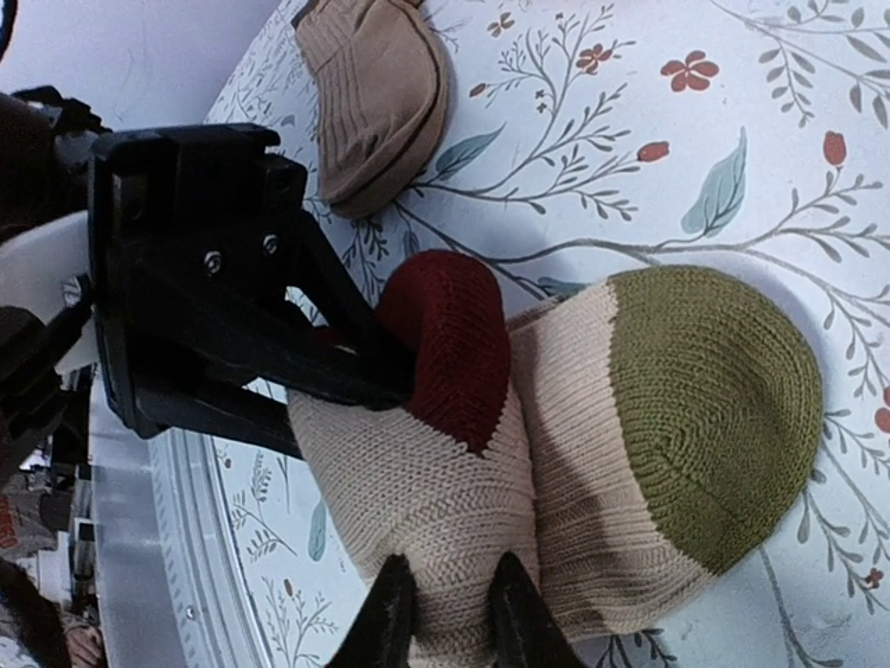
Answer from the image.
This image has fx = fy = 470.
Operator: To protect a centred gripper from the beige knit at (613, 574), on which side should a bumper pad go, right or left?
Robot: right
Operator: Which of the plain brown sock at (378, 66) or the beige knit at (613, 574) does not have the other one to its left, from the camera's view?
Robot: the plain brown sock
